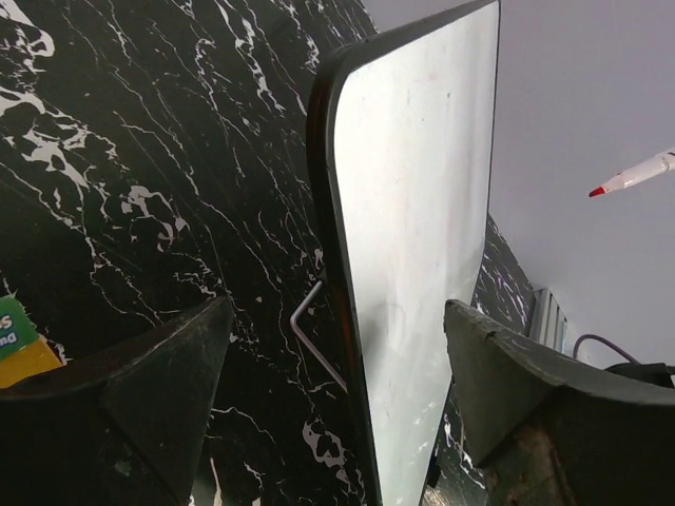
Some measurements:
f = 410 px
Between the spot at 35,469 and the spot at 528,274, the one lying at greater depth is the spot at 528,274.
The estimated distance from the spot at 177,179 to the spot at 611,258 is 76 cm.
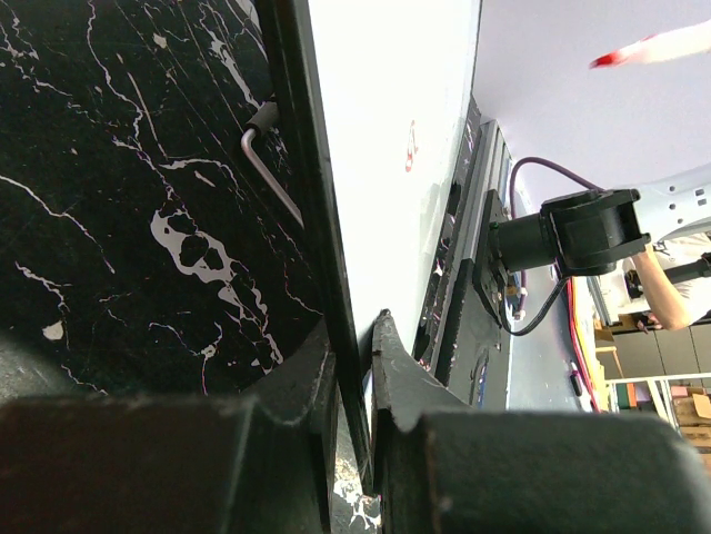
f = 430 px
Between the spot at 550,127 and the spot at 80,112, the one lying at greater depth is the spot at 550,127.
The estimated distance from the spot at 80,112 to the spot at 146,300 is 7 cm.
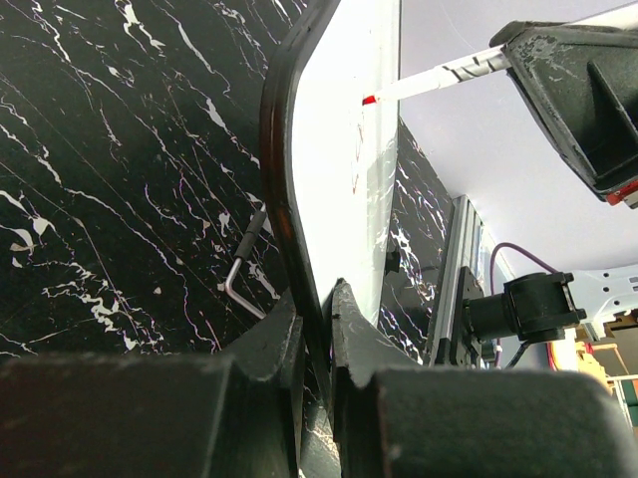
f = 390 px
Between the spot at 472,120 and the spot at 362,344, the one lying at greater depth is the spot at 472,120.
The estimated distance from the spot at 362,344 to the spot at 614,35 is 17 cm.
